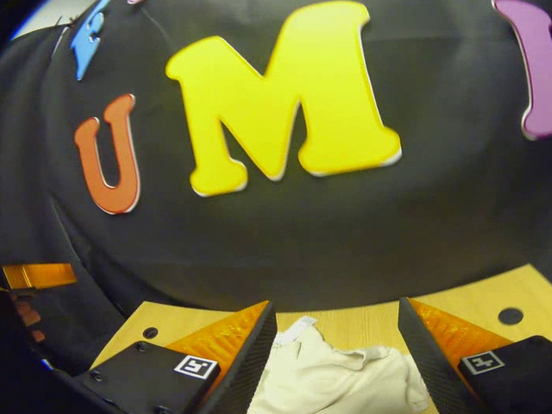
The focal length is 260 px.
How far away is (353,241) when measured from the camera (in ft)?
1.408

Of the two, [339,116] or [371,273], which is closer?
[339,116]

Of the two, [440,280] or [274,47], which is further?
[440,280]

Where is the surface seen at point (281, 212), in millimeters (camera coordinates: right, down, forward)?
(9, 10, 438)

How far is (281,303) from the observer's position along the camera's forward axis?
0.554 metres

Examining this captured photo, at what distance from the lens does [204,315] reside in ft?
2.043

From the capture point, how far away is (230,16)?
30.8cm

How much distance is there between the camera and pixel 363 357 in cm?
35.4

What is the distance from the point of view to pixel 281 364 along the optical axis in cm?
39.3

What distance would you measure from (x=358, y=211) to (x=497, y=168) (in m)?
0.265

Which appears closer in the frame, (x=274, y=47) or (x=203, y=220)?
(x=274, y=47)

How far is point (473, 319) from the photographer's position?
337 mm

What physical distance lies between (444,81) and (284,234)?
0.407 meters

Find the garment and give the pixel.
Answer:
(335, 386)

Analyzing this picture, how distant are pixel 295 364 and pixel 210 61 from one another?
0.622m

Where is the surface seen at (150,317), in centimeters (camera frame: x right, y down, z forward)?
(-41.4, 38.2, 63.9)

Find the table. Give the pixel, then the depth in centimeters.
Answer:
(539, 288), 29.1 centimeters

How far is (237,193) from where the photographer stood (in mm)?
445

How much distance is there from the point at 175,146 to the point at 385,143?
37.3 cm
